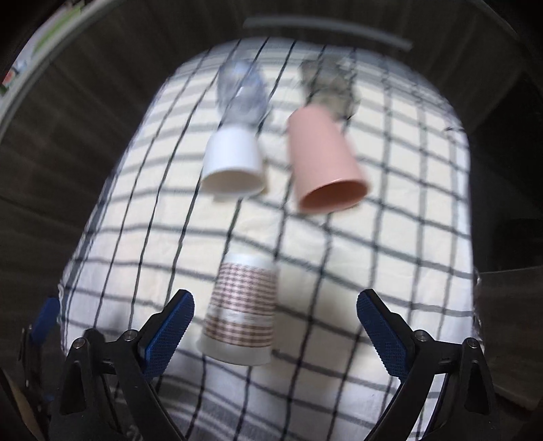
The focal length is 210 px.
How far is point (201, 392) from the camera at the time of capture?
0.653 ft

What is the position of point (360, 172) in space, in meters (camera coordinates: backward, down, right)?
(-0.167, -0.053, 0.076)

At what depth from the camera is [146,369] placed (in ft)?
0.186

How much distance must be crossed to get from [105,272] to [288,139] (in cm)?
32.8

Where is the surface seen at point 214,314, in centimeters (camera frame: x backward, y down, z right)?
(-16.5, 7.0, -5.1)

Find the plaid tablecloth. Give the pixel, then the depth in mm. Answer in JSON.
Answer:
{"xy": [391, 237], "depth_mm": 210}

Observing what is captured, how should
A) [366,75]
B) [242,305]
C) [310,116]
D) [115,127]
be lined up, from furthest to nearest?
1. [115,127]
2. [366,75]
3. [310,116]
4. [242,305]

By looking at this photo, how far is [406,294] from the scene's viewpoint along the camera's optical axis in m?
0.194

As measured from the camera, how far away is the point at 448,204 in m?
0.205

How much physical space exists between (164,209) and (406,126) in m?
0.369

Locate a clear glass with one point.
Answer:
[241,89]

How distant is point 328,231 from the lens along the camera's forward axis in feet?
0.728

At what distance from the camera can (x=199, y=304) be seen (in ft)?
0.728

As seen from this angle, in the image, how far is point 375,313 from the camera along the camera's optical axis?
88 mm

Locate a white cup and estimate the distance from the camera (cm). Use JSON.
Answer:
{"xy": [233, 162], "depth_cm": 18.3}

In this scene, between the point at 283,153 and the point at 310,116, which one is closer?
the point at 310,116

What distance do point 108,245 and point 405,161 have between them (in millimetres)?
453

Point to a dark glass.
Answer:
(328,79)

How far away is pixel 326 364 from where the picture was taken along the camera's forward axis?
0.191 m

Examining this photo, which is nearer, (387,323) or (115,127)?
(387,323)

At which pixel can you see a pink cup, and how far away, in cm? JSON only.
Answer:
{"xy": [324, 166], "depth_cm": 16.6}

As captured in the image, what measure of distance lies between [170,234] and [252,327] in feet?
0.533
